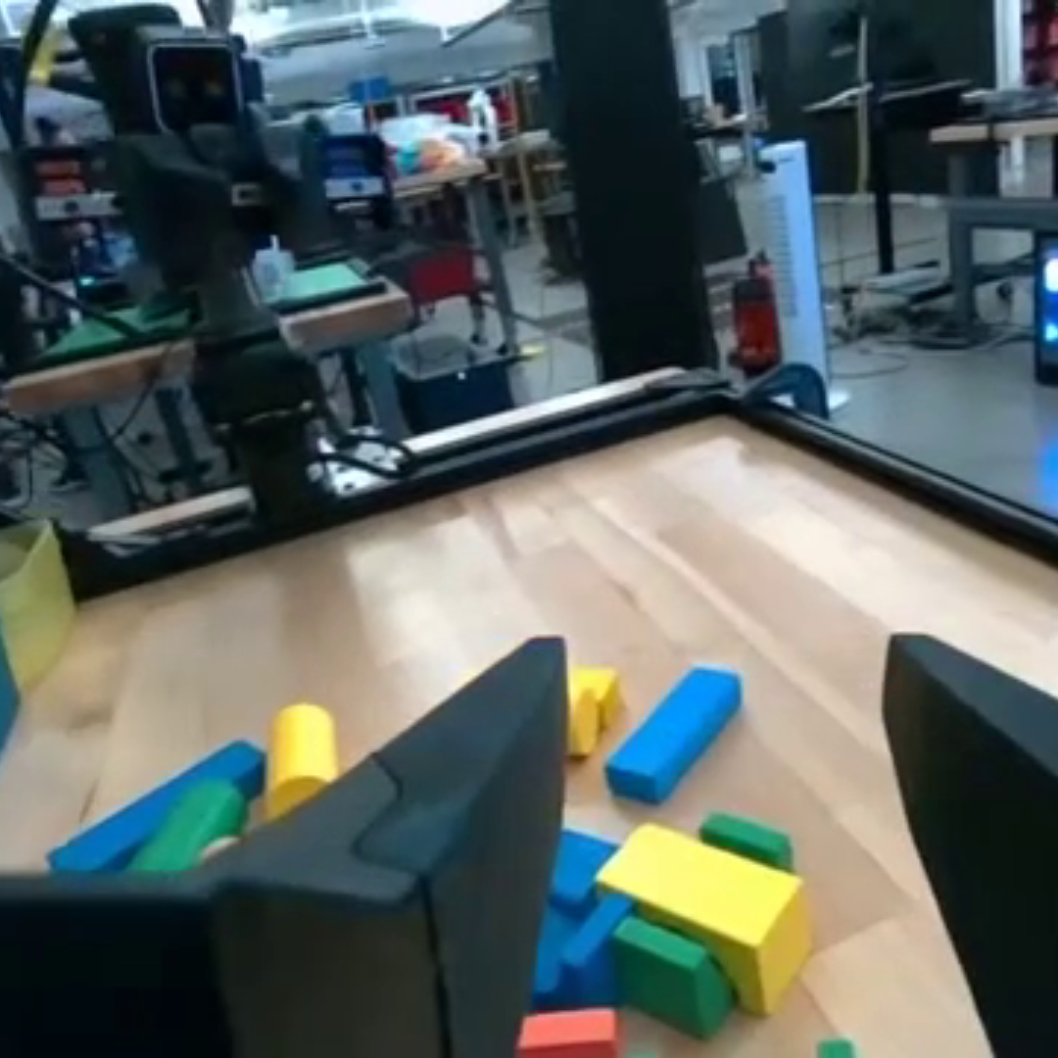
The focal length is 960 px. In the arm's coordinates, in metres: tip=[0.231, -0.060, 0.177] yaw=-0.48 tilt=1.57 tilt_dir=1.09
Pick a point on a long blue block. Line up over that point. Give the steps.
Long blue block: pixel (680, 730)
Where the gripper would land: below the image
Gap right in the image ≈ -0.018 m
Gap up in the image ≈ 0.245 m
Image right, in the arm's axes = (cos(yaw), sin(yaw)) = (cos(-0.48), sin(-0.48)) = (0.887, -0.462)
Image up, in the arm's axes = (-sin(yaw), cos(yaw)) = (0.462, 0.887)
Move = gap right · image right + gap up · image up = -0.018 · (0.887, -0.462) + 0.245 · (0.462, 0.887) = (0.097, 0.226) m
Target = tip + move = (0.231, -0.060) + (0.097, 0.226) = (0.328, 0.166) m
Length of the move = √(0.097² + 0.226²) = 0.246 m
Already lined up (within 0.02 m)? 0.246 ≥ 0.02, so no
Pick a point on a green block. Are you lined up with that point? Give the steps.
Green block: pixel (674, 985)
Where the gripper would land: below the image
Gap right in the image ≈ -0.027 m
Gap up in the image ≈ 0.117 m
Image right, in the arm's axes = (cos(yaw), sin(yaw)) = (cos(-0.48), sin(-0.48)) = (0.887, -0.462)
Image up, in the arm's axes = (-sin(yaw), cos(yaw)) = (0.462, 0.887)
Move = gap right · image right + gap up · image up = -0.027 · (0.887, -0.462) + 0.117 · (0.462, 0.887) = (0.030, 0.116) m
Target = tip + move = (0.231, -0.060) + (0.030, 0.116) = (0.261, 0.056) m
Length of the move = √(0.030² + 0.116²) = 0.120 m
Lined up (within 0.02 m)? 0.120 ≥ 0.02, so no
